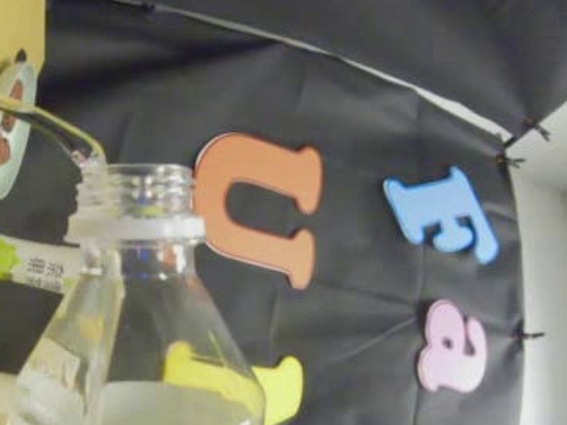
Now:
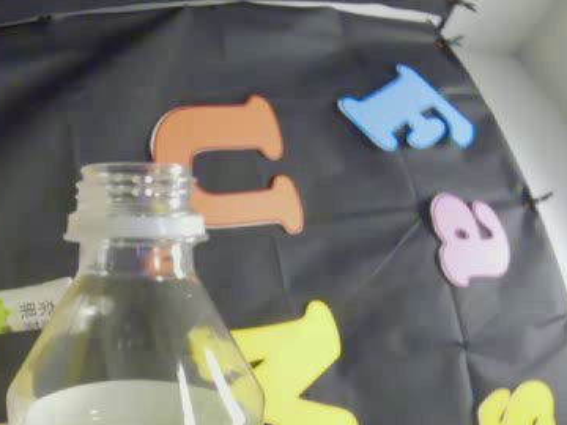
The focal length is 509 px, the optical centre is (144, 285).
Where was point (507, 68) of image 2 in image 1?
[551, 204]
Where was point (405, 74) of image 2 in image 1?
[456, 177]
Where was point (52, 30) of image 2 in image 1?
[150, 19]
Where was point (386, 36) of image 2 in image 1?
[454, 136]
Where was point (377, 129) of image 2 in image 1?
[409, 219]
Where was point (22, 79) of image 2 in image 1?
[105, 54]
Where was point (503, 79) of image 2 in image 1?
[542, 213]
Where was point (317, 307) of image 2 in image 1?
[291, 364]
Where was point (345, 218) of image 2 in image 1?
[348, 290]
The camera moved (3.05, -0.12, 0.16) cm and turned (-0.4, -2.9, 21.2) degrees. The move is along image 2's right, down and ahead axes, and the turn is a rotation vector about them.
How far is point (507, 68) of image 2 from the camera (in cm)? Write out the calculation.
Same point in image 1: (551, 204)
Lens distortion: too large to triangulate
Depth ≈ 146.8 cm
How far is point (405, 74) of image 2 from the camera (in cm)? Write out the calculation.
Same point in image 1: (456, 177)
Lens distortion: too large to triangulate
Depth ≈ 110.3 cm
